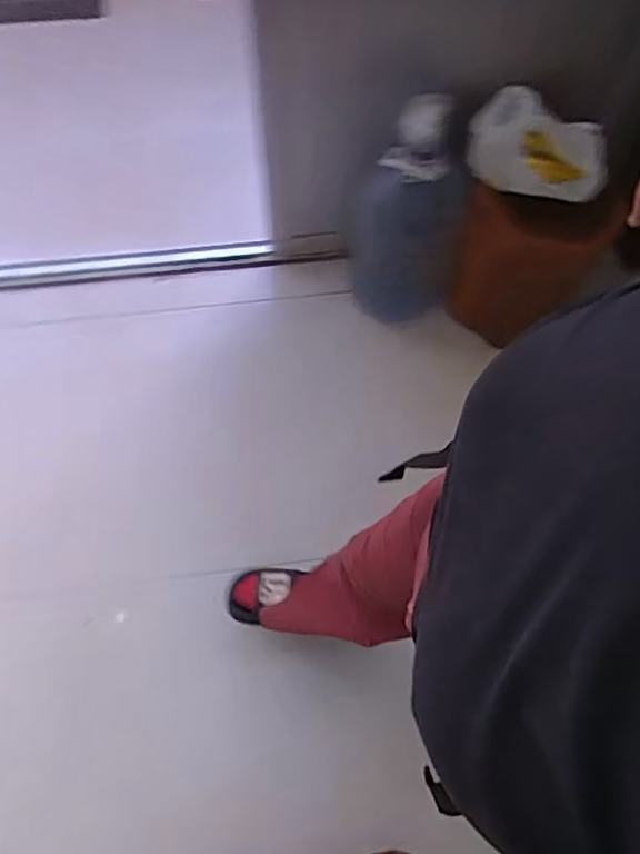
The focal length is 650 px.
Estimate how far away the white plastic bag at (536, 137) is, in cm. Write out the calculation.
Opposite edges: (467, 144), (606, 144)
True span ≈ 23.6 cm
Apparent span = 606 - 467 = 139 px
Distance = focal length × true span / apparent span = 650 × 23.6 / 139 = 110.4 cm
